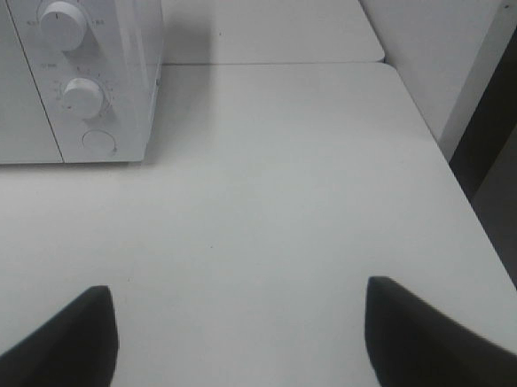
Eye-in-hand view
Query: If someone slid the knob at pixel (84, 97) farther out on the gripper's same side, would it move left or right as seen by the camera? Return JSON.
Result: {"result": "left"}
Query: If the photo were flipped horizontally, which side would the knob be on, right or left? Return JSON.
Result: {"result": "right"}
